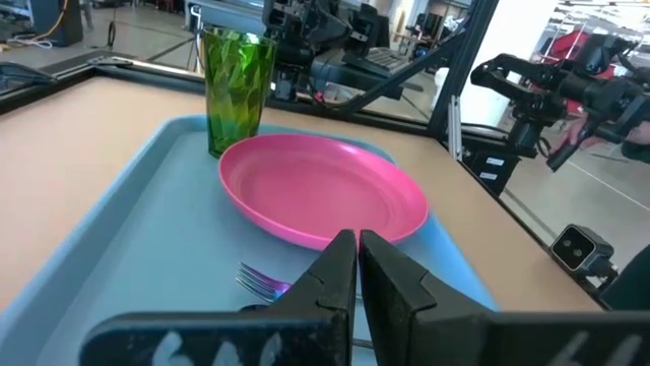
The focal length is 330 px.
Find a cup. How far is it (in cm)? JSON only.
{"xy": [237, 86], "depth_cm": 40.7}
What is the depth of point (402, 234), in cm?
34.2
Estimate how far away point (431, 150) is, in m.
0.682
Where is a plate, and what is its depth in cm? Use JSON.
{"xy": [325, 188], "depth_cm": 42.9}
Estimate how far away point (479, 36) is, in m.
0.672
